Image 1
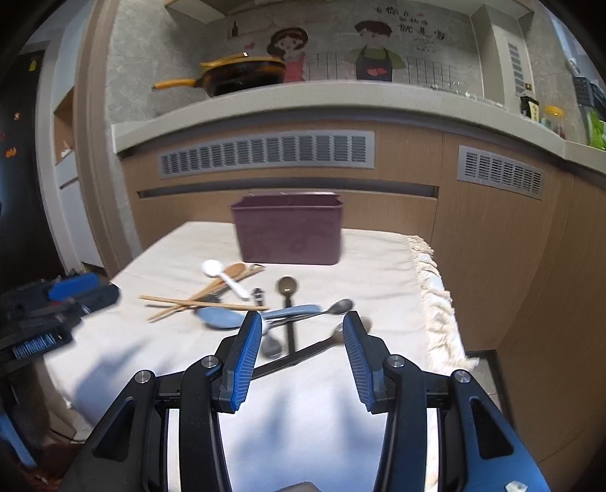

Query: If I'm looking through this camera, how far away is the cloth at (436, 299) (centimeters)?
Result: 29.1 centimetres
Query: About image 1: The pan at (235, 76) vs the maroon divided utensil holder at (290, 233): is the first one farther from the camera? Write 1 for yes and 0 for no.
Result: 1
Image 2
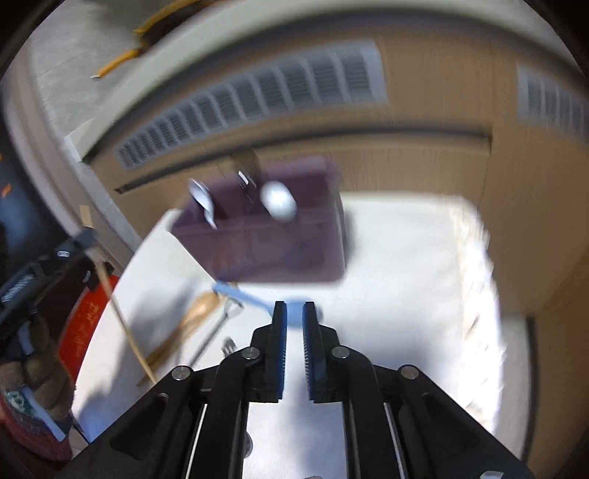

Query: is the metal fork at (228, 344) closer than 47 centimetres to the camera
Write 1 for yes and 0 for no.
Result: 1
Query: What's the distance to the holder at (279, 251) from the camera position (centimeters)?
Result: 21.4 centimetres
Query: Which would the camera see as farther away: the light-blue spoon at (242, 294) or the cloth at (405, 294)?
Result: The light-blue spoon
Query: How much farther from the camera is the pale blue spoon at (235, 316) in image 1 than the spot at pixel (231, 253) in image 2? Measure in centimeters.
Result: 5.5 centimetres
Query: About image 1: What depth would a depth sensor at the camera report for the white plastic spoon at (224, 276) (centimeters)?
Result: 36.1 centimetres
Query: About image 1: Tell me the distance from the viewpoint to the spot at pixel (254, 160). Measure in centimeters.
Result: 50.7 centimetres
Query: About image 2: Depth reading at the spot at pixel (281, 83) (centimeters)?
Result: 23.7 centimetres
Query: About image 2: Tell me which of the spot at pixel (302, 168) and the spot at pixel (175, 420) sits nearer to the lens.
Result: The spot at pixel (175, 420)
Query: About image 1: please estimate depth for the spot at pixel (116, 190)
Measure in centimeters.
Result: 59.1 centimetres
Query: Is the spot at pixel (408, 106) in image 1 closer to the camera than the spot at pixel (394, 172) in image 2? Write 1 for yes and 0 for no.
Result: 0
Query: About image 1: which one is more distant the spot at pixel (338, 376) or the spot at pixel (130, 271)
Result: The spot at pixel (130, 271)
